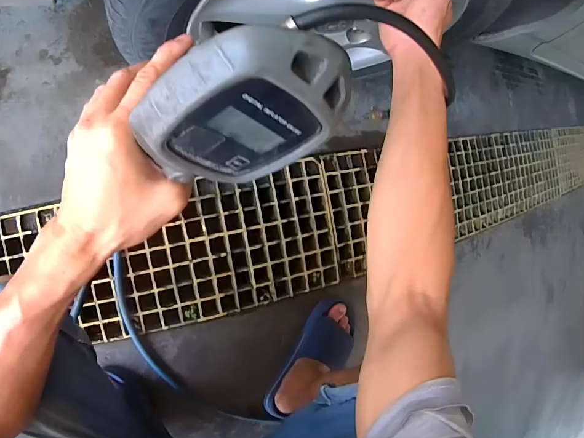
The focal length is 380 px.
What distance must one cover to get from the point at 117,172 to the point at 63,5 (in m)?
0.623

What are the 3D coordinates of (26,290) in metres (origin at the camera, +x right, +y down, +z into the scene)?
(-0.175, 0.050, 0.204)

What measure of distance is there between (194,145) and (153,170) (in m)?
0.043

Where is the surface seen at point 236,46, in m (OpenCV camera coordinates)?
(-0.021, -0.075, 0.152)

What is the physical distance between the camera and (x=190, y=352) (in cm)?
67.7

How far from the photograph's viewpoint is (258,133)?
20.5 cm

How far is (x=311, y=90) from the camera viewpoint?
176mm

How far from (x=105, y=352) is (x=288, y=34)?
0.659m

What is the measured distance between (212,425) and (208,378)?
0.373ft

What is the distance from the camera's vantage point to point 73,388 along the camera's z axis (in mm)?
299

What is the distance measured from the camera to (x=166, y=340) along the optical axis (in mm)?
656

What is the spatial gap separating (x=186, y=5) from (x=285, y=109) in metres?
0.245

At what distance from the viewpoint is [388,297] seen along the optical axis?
336 mm

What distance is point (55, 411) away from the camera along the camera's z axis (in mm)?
273

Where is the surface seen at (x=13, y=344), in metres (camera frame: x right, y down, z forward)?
(-0.190, 0.092, 0.201)

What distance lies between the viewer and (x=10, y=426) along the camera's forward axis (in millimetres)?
207

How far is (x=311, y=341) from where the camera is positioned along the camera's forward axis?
77.2 centimetres
